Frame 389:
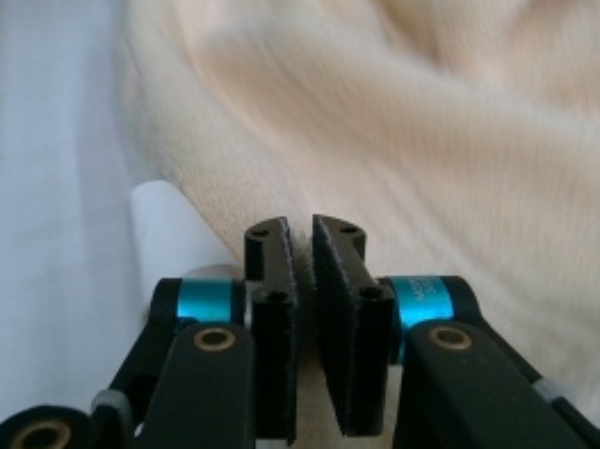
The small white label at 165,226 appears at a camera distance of 15 cm.
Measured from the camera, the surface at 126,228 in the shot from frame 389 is 16 cm away.
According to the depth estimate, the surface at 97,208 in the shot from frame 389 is 17 cm from the camera.
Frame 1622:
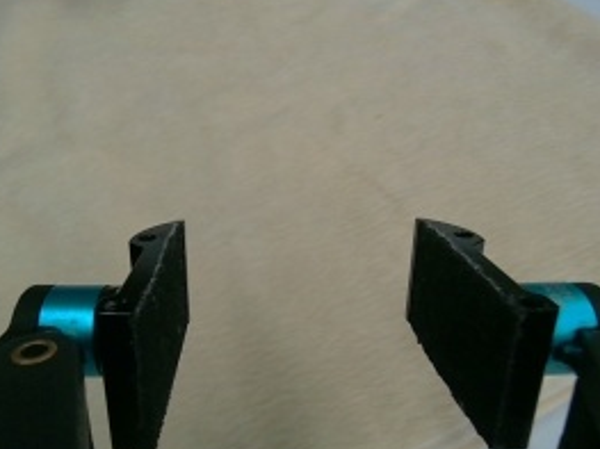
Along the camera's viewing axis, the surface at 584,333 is 7 cm out.
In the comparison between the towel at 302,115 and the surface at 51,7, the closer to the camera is the towel at 302,115.
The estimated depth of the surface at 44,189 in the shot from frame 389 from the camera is 17 cm.
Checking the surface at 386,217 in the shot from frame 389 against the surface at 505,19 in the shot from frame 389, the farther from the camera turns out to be the surface at 505,19 in the shot from frame 389.
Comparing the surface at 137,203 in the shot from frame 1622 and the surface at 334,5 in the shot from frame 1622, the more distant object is the surface at 334,5 in the shot from frame 1622.
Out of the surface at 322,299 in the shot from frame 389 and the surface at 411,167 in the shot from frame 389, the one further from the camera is the surface at 411,167 in the shot from frame 389.
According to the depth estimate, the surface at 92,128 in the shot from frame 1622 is 24 cm from the camera.
